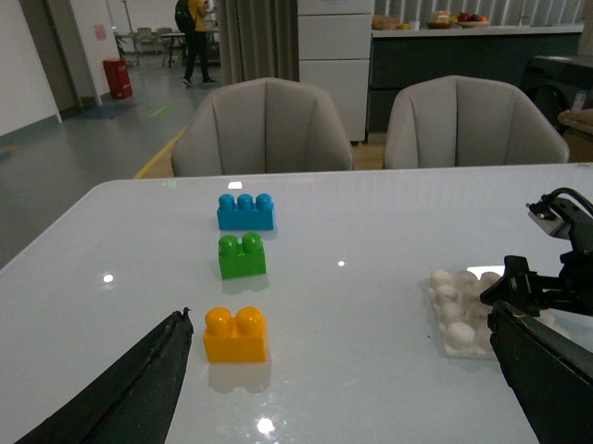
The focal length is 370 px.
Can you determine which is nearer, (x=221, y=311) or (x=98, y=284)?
(x=221, y=311)

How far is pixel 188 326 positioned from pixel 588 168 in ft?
3.41

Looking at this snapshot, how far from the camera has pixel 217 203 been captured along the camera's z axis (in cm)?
75.5

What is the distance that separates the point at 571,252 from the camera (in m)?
0.36

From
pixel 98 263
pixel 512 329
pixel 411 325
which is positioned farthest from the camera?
pixel 98 263

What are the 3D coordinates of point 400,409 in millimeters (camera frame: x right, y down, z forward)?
(99, 173, 348)

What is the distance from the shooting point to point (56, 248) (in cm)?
63.0

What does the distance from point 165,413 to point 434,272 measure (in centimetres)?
45.7

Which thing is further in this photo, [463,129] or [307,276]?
[463,129]

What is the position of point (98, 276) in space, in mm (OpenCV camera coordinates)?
(-297, 74, 554)

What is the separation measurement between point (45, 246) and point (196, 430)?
48.3 centimetres

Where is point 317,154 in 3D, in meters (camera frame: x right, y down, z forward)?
(0.055, -0.191, 0.964)

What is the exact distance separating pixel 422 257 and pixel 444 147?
526mm

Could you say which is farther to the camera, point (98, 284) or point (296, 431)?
point (98, 284)

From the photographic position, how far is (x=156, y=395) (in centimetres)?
8.0

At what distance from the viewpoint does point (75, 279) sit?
0.55 meters

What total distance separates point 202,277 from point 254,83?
0.63m

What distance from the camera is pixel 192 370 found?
39.4 centimetres

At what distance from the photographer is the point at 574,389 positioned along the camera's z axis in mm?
71

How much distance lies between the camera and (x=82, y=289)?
53.0 centimetres

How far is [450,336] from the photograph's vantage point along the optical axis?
1.320ft

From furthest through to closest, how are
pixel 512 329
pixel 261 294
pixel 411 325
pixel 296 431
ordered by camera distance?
pixel 261 294 > pixel 411 325 > pixel 296 431 > pixel 512 329

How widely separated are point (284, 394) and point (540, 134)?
924mm
